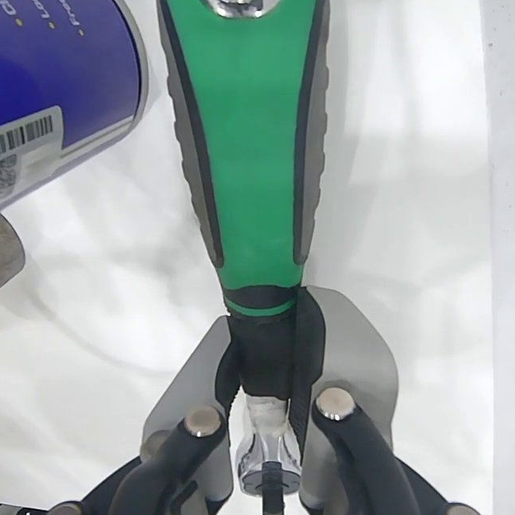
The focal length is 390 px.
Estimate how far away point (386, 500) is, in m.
0.07
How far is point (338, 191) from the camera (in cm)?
10.3
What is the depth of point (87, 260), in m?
0.14
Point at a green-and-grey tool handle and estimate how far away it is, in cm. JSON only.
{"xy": [245, 37], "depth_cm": 6.0}
